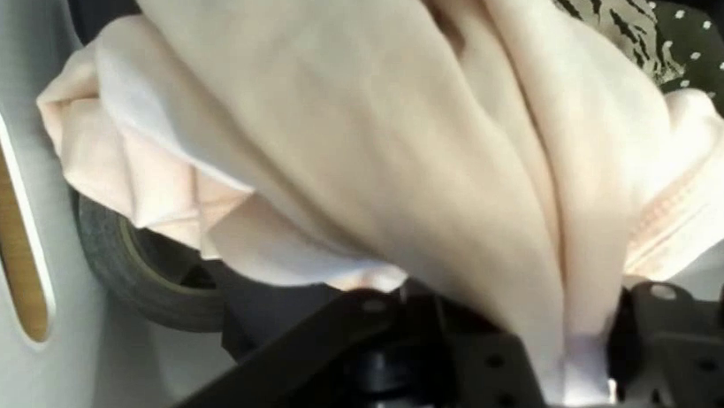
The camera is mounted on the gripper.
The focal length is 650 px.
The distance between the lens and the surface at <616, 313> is 12.2 centimeters.
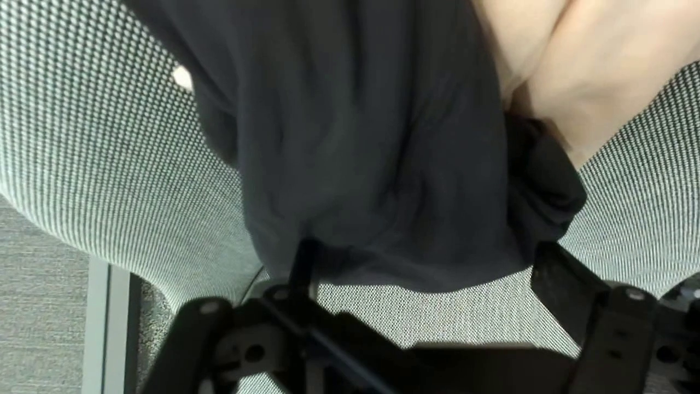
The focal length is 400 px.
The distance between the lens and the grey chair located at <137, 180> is 18.0 centimeters.
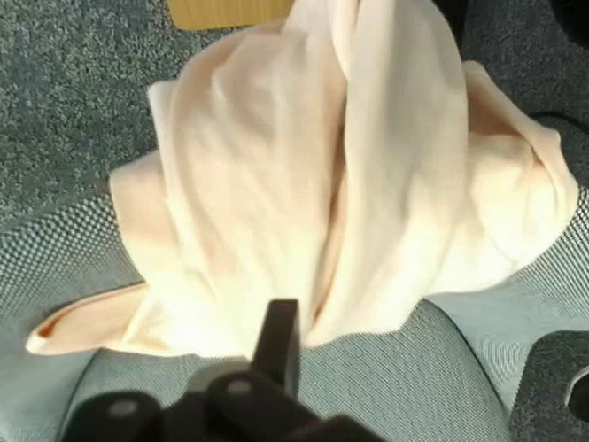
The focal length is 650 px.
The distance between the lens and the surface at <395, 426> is 60.7 centimeters.
